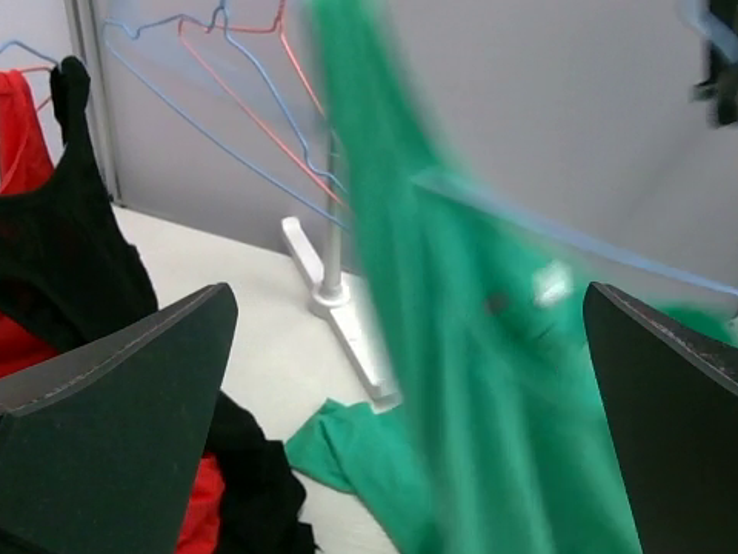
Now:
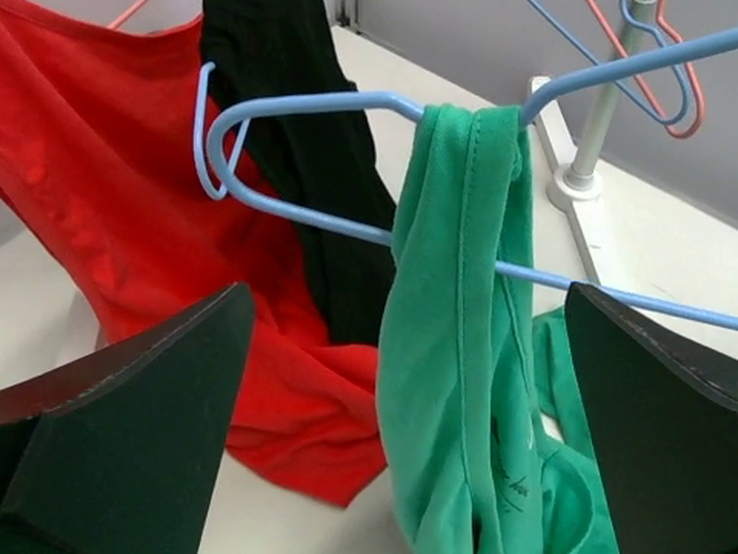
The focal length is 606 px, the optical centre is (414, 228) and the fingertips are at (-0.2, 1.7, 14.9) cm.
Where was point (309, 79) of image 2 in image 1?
[74, 249]
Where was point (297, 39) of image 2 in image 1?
[60, 220]
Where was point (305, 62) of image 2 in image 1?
[70, 236]
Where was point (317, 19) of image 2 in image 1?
[94, 199]
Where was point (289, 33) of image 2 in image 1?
[48, 217]
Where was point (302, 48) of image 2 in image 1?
[66, 226]
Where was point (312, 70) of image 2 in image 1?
[81, 241]
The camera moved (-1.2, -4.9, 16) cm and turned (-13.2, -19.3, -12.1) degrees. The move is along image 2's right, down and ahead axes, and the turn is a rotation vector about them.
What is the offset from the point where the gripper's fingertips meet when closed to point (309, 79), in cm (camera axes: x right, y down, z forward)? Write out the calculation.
Match in image 1: (74, 249)
Lens distortion: too large to triangulate
Estimated depth ≈ 36.4 cm
Right of the camera = (x − centre x) × depth ÷ focal length = (309 − 414) × 36.4 ÷ 606 = -6.3 cm
Down from the camera = (y − centre y) × depth ÷ focal length = (79 − 228) × 36.4 ÷ 606 = -8.9 cm
From the fingertips = (right, down, depth) − fingertips = (-6.3, -8.9, 36.4) − (-0.2, 1.7, 14.9) = (-6.1, -10.6, 21.5) cm
If I closed now, would that point be between the fingertips? no
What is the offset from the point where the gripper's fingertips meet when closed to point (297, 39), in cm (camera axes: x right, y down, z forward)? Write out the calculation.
Match in image 1: (60, 220)
Lens distortion: too large to triangulate
Estimated depth ≈ 34.8 cm
Right of the camera = (x − centre x) × depth ÷ focal length = (297 − 414) × 34.8 ÷ 606 = -6.7 cm
Down from the camera = (y − centre y) × depth ÷ focal length = (39 − 228) × 34.8 ÷ 606 = -10.9 cm
From the fingertips = (right, down, depth) − fingertips = (-6.7, -10.9, 34.8) − (-0.2, 1.7, 14.9) = (-6.5, -12.6, 19.9) cm
If I closed now, would that point be between the fingertips? no
